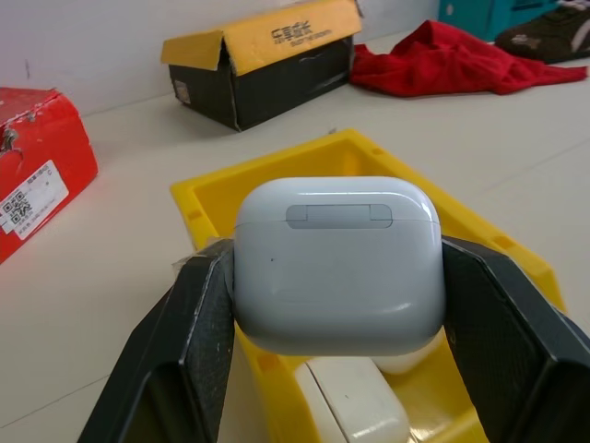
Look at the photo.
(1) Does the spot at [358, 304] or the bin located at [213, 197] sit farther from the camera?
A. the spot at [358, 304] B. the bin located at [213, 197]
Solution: B
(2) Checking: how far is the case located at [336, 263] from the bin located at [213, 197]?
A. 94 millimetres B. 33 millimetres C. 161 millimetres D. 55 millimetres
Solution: C
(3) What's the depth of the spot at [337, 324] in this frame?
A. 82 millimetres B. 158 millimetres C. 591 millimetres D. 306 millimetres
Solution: A
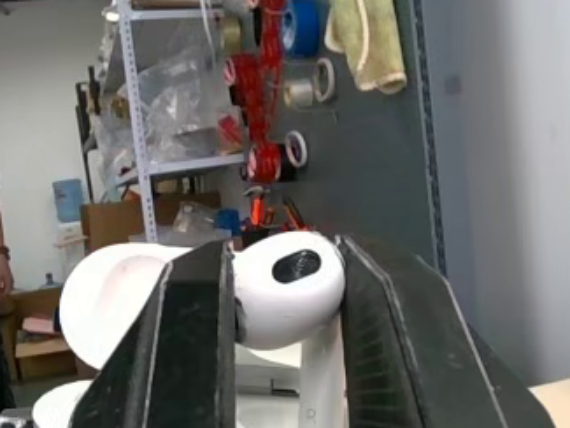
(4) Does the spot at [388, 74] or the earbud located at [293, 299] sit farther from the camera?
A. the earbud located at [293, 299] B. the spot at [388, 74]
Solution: B
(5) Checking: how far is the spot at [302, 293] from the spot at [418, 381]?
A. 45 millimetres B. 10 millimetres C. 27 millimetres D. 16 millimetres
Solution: C
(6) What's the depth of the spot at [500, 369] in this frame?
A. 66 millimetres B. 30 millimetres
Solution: A
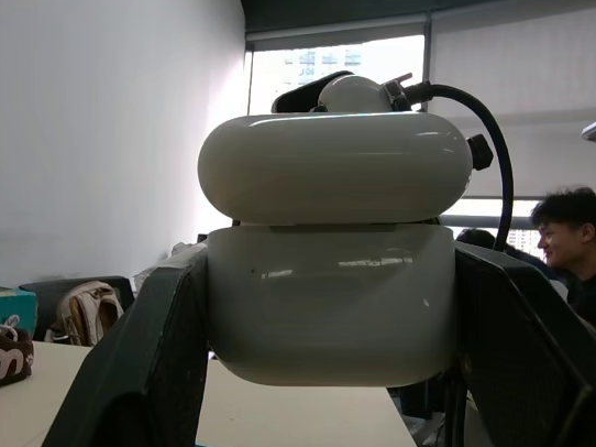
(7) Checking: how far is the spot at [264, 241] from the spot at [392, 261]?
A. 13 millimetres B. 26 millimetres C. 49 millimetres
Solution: B
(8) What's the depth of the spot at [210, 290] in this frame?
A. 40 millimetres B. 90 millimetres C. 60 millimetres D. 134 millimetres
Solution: B
